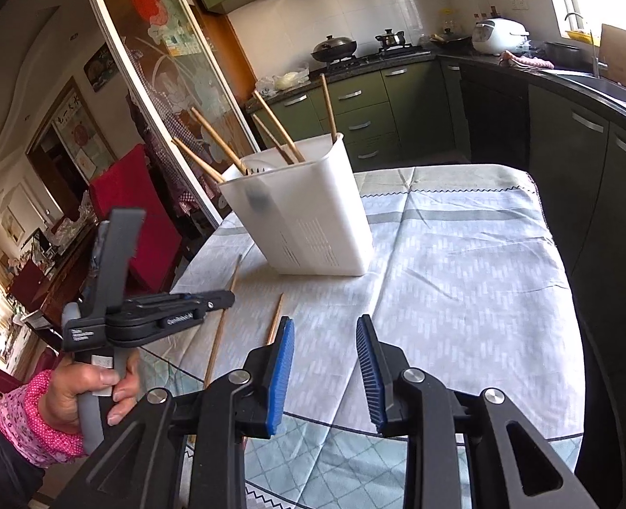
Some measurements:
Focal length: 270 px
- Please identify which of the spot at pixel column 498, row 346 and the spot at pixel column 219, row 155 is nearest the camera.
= spot at pixel column 498, row 346
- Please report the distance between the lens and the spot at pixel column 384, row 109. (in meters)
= 1.529
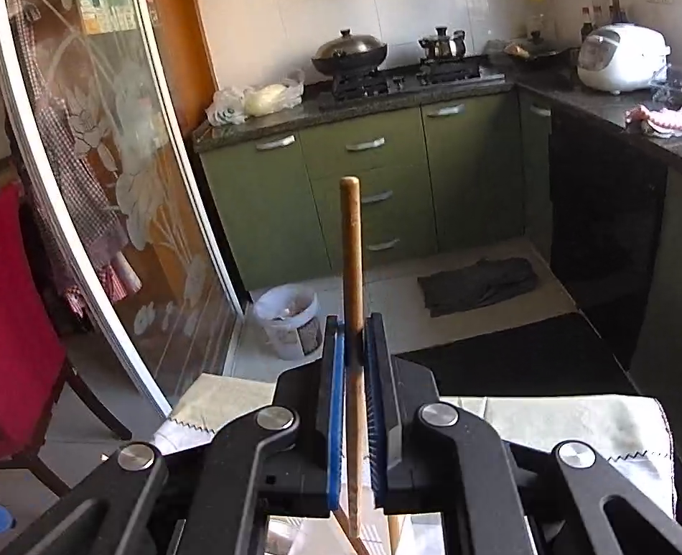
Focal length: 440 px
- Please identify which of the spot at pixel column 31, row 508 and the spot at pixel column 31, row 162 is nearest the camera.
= spot at pixel column 31, row 162
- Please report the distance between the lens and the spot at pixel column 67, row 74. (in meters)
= 0.828
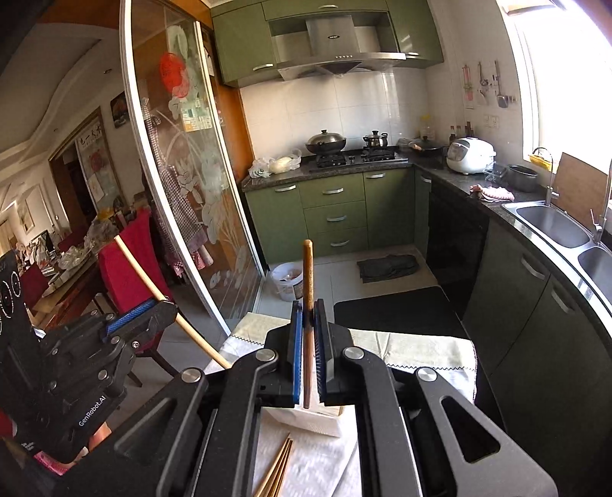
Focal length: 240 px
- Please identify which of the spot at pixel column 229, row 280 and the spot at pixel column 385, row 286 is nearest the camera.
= spot at pixel column 229, row 280
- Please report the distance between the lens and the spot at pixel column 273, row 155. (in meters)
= 2.031
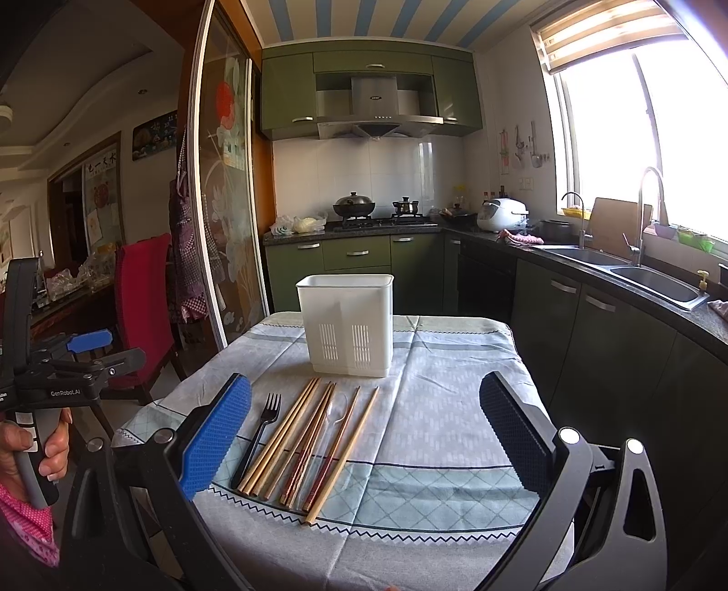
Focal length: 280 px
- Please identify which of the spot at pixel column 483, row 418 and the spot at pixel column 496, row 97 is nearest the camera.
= spot at pixel column 483, row 418
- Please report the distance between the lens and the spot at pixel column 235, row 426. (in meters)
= 0.097
